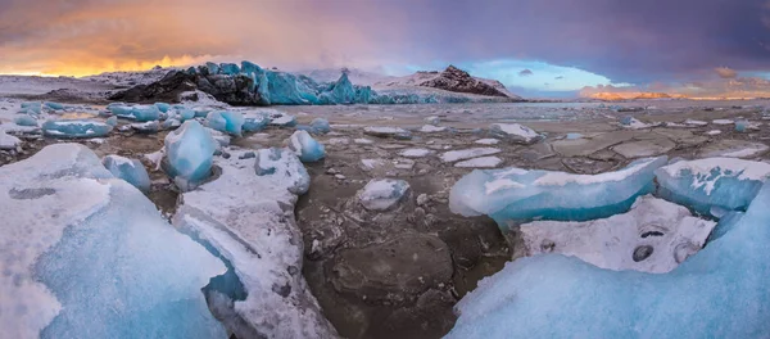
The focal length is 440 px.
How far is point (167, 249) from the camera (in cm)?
326.9
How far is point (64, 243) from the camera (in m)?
3.043
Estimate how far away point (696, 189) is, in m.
4.529
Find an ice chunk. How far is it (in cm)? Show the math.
Location: (552, 193)
Edge pixels: (449, 200), (652, 185)
Size in pixels = √((652 − 449)² + (200 − 185)²) = 204 px
True size ≈ 220.0 cm
Distance from the camera = focal length × true size / size in pixels = 440 × 220.0 / 204 = 474.5 cm
